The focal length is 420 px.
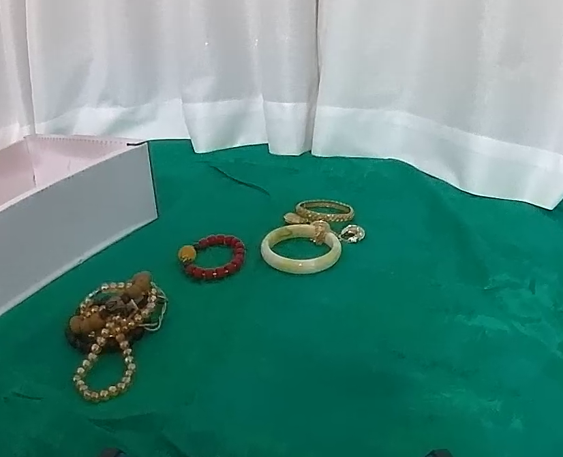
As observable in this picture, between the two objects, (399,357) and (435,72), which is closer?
(399,357)

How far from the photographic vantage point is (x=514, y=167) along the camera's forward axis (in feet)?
1.84

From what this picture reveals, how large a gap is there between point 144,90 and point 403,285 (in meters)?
0.66

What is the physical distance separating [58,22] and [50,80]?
0.445 ft

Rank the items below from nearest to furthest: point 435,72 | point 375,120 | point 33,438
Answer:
point 33,438 < point 435,72 < point 375,120

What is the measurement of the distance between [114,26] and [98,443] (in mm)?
785

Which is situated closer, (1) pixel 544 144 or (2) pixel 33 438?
(2) pixel 33 438

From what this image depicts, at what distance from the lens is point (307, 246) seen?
440 mm

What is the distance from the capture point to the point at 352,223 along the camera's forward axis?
0.48 m

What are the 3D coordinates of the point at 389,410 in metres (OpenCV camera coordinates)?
(0.071, 0.114, 0.244)

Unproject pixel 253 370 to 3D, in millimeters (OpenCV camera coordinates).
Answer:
(-20, 98, 279)

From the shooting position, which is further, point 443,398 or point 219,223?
point 219,223

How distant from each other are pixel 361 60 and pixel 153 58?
397 mm

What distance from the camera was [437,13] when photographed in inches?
21.71

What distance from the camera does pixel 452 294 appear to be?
35.7cm

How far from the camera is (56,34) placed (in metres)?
0.75

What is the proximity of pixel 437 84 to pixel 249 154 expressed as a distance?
330 millimetres

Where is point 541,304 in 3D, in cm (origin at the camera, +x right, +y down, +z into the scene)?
(25.0, 5.8, 34.2)

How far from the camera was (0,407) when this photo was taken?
0.24 m

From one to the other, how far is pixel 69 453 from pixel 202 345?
0.13m

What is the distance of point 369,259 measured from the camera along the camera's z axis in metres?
0.41

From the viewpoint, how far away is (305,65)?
0.65m

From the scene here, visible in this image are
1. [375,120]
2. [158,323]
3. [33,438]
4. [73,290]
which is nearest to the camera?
[33,438]
